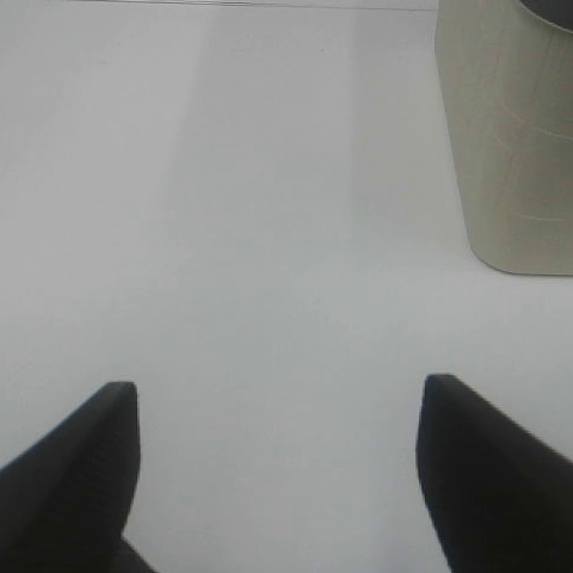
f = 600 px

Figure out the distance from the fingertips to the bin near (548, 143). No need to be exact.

27 centimeters.

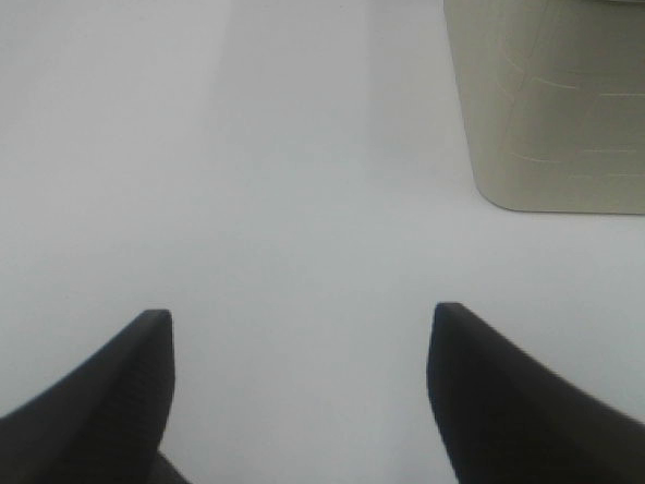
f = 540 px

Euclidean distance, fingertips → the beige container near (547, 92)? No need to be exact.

27 centimeters.

